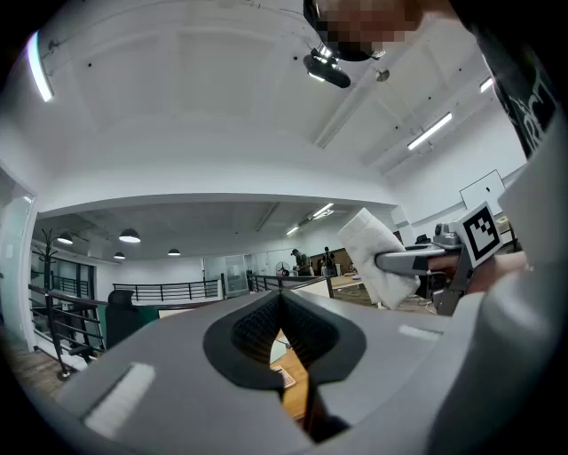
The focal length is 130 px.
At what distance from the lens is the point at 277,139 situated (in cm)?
213.7

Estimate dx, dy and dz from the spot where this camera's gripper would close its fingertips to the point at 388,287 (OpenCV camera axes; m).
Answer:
(0.144, 0.036, 0.046)

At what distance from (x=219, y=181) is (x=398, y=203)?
471.8 cm

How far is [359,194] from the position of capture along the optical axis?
8.486 ft

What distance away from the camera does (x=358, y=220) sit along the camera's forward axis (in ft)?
0.663

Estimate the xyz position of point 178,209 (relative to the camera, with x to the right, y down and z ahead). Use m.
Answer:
(-3.034, -0.486, 3.279)

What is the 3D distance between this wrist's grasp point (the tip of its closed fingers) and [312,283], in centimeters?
148.0

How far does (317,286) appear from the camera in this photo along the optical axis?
1.434m

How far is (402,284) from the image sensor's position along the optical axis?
142 millimetres

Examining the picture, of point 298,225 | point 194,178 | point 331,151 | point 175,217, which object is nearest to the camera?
point 194,178

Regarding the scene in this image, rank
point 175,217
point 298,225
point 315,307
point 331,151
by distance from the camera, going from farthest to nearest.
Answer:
point 298,225, point 175,217, point 331,151, point 315,307

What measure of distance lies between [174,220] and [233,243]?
2.489m

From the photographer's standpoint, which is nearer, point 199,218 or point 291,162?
point 291,162

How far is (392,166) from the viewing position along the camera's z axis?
3.399m

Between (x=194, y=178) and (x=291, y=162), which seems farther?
(x=291, y=162)

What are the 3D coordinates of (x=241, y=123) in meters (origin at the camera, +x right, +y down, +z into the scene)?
(-0.730, -1.792, 1.936)

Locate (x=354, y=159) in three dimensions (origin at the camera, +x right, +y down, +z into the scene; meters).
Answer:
(1.816, -1.715, 3.007)

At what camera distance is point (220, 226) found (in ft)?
15.774

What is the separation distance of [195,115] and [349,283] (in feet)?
12.480

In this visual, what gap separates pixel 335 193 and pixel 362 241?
7.539 feet

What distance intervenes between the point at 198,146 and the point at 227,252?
457.7cm

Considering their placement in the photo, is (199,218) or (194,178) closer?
(194,178)

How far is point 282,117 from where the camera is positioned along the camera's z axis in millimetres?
2159

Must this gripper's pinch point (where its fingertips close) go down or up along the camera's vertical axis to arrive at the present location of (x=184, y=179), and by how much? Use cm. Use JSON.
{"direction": "up", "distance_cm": 58.2}

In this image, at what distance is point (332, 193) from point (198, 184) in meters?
2.022

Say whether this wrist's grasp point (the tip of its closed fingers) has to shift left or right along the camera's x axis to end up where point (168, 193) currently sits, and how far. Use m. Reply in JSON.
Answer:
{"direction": "left", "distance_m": 1.262}

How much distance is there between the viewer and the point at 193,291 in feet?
15.424
